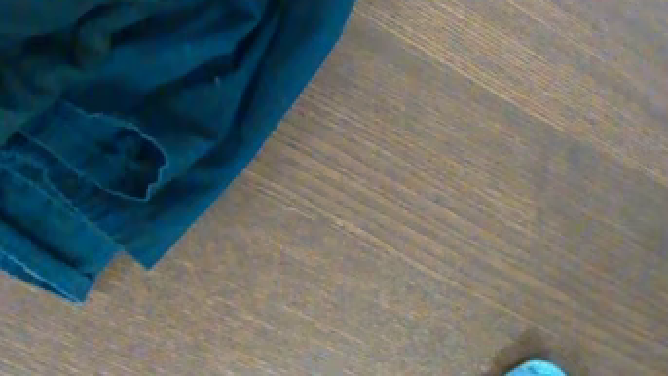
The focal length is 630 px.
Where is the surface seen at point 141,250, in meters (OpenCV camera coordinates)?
(-0.075, 0.024, 0.246)

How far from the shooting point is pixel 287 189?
1.008ft

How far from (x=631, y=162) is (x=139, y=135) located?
0.872 ft

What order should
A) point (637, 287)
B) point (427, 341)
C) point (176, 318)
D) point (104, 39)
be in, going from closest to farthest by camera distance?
point (104, 39), point (176, 318), point (427, 341), point (637, 287)

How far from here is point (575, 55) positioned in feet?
1.164

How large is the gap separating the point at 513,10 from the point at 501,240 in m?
0.126

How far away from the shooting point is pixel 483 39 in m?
0.342

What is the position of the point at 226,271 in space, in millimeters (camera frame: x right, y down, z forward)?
(-50, 39, 295)

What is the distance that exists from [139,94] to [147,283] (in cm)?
8.5

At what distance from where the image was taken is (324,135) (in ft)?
1.033

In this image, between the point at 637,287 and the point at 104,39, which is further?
the point at 637,287

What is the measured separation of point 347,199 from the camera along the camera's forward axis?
31.4 cm

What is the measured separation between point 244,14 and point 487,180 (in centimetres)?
14.9

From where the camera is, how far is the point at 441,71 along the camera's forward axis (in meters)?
0.334

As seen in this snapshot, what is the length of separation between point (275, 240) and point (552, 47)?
0.613 ft

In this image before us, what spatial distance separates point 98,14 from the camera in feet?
0.858

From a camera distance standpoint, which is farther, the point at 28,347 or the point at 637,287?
the point at 637,287

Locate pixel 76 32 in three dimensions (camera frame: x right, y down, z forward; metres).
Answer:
(-0.104, -0.063, 0.261)

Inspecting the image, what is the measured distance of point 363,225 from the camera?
31.4 centimetres

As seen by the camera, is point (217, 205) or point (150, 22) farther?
point (217, 205)

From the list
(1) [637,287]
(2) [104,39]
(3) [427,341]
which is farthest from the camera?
(1) [637,287]

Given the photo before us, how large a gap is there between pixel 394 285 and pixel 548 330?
90mm

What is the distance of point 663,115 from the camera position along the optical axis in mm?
364
